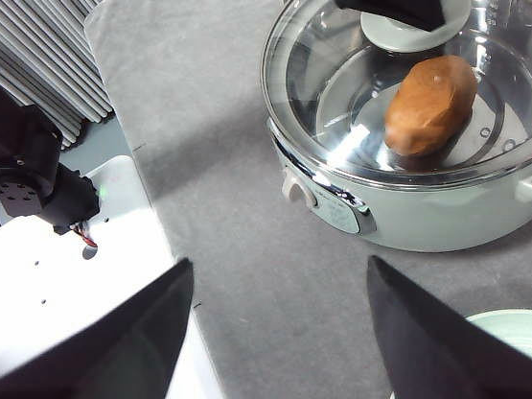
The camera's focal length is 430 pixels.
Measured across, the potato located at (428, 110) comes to 5.9 centimeters.
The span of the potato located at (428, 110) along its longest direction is 9.0 centimeters.
